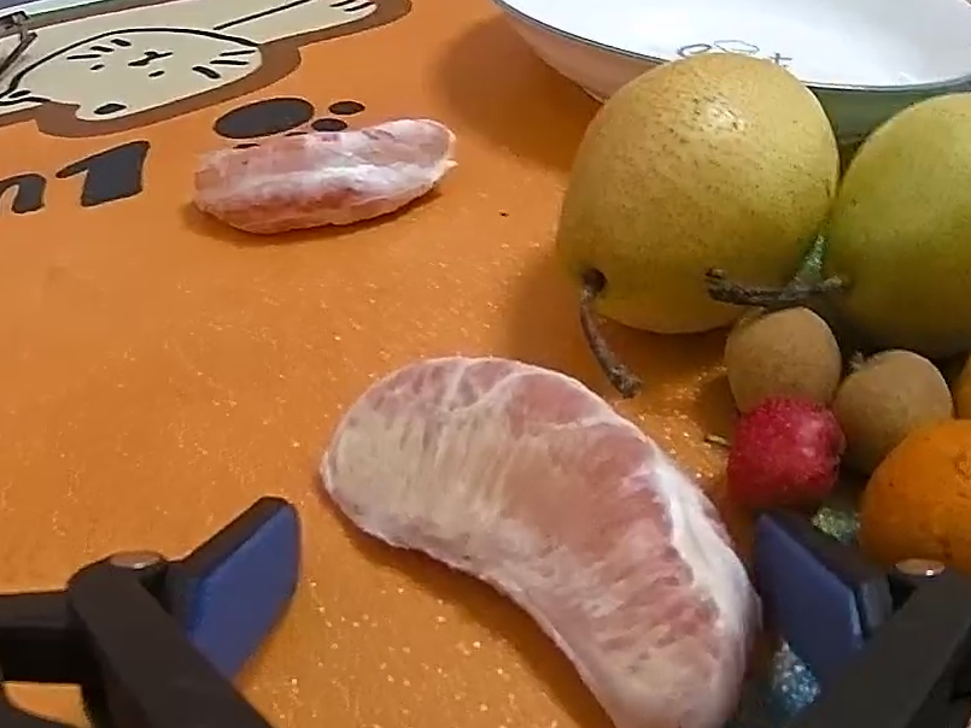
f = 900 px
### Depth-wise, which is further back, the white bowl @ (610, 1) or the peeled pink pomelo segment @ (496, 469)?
white bowl

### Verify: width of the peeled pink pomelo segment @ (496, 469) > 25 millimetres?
Yes

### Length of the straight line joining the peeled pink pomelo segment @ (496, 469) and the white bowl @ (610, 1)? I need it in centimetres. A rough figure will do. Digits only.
27

